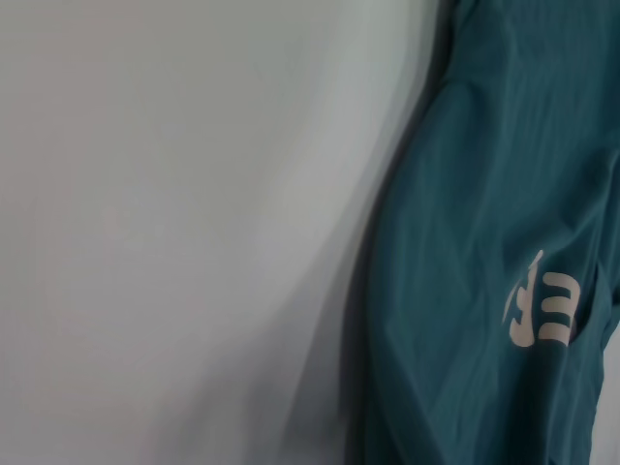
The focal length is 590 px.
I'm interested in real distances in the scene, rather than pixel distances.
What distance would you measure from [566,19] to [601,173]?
0.120m

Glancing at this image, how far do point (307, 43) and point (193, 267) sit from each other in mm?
84

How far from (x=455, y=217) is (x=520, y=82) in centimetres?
10.6

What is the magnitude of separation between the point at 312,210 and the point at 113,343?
0.083m

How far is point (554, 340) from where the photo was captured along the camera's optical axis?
366mm

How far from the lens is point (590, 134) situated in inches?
18.08

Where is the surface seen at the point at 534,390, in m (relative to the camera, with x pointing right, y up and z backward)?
(0.136, -0.091, -0.351)

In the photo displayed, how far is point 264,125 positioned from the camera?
0.180 meters

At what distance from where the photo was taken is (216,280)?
0.554 feet

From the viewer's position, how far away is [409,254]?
24.3cm

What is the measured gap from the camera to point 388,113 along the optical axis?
23.6cm

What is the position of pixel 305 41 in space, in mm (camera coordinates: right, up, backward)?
(1, 63, -191)

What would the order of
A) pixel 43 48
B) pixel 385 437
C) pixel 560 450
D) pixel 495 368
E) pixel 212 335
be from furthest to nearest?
pixel 560 450, pixel 495 368, pixel 385 437, pixel 212 335, pixel 43 48

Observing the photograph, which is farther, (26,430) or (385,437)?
(385,437)

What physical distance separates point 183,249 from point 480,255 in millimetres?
177

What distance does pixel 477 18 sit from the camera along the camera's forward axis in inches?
10.06

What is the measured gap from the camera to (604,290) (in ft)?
1.595

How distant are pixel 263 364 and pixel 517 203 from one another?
0.219m

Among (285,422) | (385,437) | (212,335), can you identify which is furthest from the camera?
(385,437)

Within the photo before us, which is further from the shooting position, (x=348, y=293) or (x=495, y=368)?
(x=495, y=368)

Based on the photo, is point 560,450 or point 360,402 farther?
point 560,450

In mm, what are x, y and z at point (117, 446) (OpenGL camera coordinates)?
(-46, -52, -148)

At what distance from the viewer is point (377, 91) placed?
0.227 m
